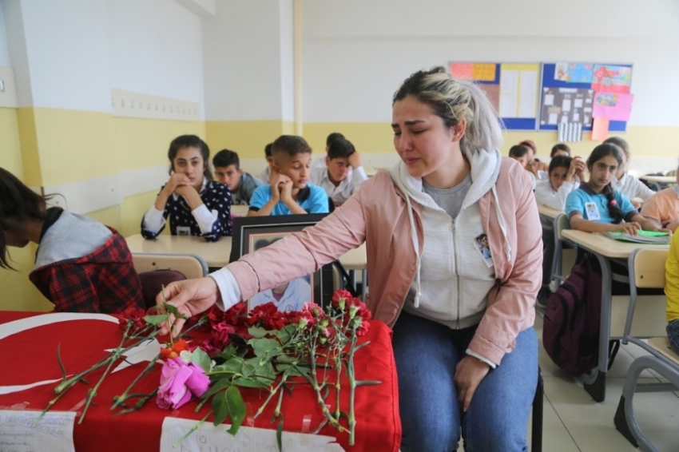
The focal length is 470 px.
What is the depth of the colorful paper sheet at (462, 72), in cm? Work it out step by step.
Edge pixels: (450, 71), (472, 71)
Actual span ≈ 27.9 cm
Span in pixels = 472 - 450 = 22 px
Distance from the camera = focal length · actual span / span in pixels = 470 · 27.9 / 22 = 596.0 cm
